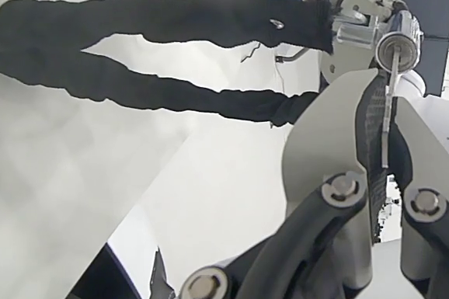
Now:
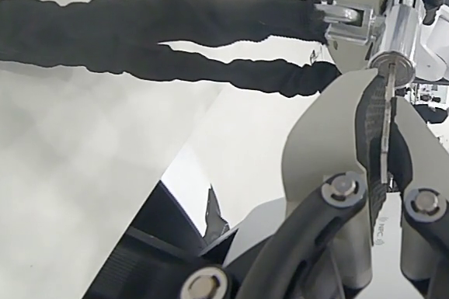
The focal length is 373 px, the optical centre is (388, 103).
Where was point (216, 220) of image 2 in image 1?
[161, 286]
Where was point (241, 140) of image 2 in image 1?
[192, 202]
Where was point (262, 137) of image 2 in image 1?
[215, 198]
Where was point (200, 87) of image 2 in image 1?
[166, 135]
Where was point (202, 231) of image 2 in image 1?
out of view
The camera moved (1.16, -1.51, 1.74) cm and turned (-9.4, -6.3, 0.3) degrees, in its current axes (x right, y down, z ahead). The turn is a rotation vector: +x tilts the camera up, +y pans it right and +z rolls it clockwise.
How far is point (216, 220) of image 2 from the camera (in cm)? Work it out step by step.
In image 1: (161, 286)
Lens distortion: too large to triangulate
Depth ~ 95.4 cm
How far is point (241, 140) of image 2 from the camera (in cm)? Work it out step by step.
In image 1: (192, 202)
Lens distortion: small
Without the rotation = (192, 202) rotated by (9.4, 6.3, -0.3) degrees = (247, 136)
Shift in x = 247 - 241 = 6 px, too small to triangulate
Depth ~ 186.3 cm
